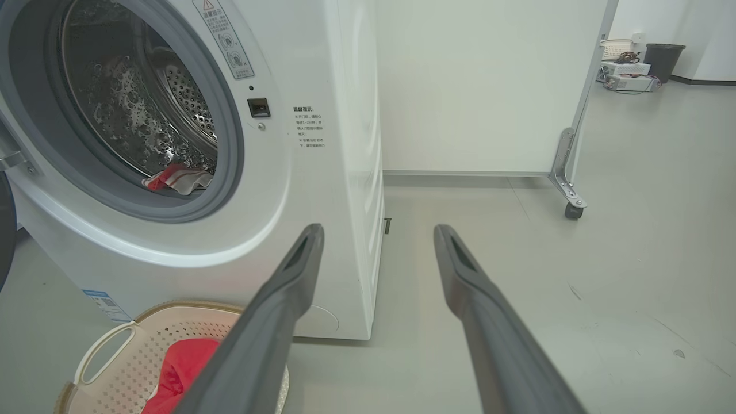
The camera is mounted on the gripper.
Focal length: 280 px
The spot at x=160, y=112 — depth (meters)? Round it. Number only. 0.63
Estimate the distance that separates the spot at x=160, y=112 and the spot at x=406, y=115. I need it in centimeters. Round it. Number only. 64
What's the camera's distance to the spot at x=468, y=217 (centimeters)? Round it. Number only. 87
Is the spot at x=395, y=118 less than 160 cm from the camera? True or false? True.
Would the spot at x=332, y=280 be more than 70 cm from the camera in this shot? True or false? False.
